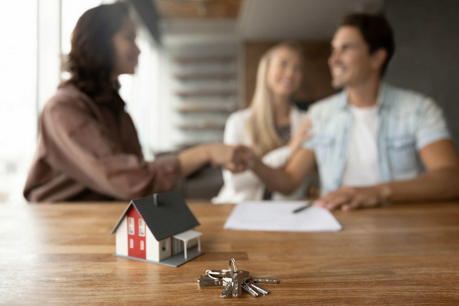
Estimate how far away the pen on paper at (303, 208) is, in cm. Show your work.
Endpoints: (292, 213), (313, 202)
True span ~ 6.4 cm
Span in the image = sqrt((313 - 292)**2 + (213 - 202)**2) = 24 px
Focal length ~ 330 px
Distance = focal length * true span / span in the image = 330 * 6.4 / 24 = 88.0 cm
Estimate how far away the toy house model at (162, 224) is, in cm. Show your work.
Endpoints: (111, 233), (201, 233)
True span ~ 14.1 cm
Span in the image = 201 - 111 = 90 px
Distance = focal length * true span / span in the image = 330 * 14.1 / 90 = 51.7 cm
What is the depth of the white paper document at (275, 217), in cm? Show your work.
Endpoints: (224, 224), (340, 224)
True span ~ 28.7 cm
Span in the image = 340 - 224 = 116 px
Distance = focal length * true span / span in the image = 330 * 28.7 / 116 = 81.6 cm
